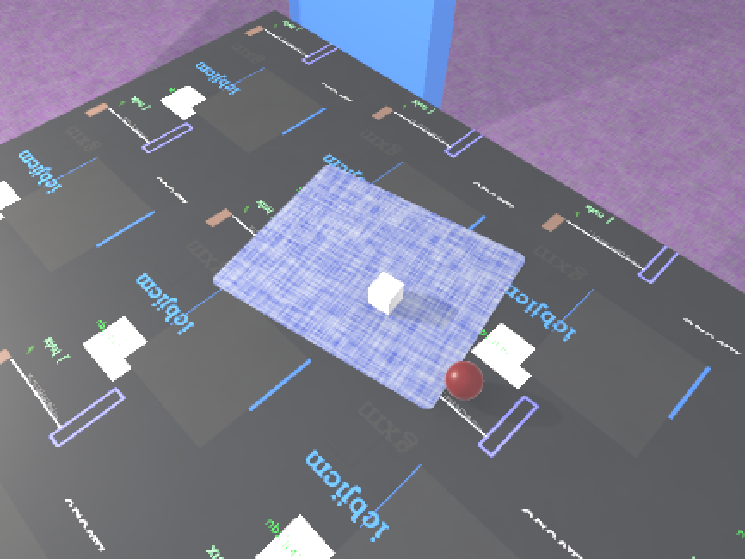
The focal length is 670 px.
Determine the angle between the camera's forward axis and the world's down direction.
37 deg
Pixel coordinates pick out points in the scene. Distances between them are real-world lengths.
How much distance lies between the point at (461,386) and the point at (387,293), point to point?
0.136 m
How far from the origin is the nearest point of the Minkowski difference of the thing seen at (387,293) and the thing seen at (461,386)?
0.099 m
